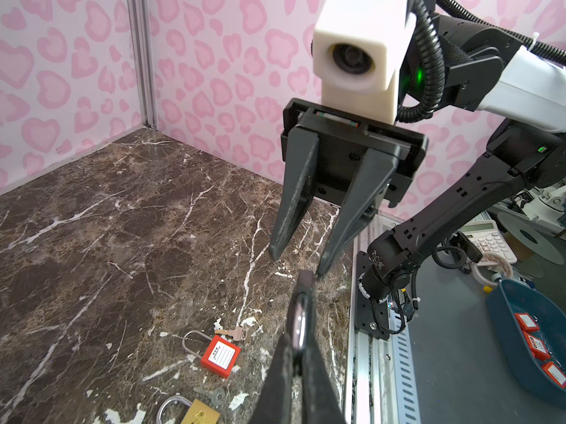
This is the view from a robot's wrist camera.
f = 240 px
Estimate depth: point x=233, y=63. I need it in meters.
Around 0.658 meters
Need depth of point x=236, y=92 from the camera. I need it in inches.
Around 27.6 inches
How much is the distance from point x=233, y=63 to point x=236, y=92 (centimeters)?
Around 7.0 centimeters
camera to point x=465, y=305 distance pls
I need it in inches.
Around 22.3 inches
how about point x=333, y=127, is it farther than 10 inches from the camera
No
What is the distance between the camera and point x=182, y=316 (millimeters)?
Around 404 millimeters
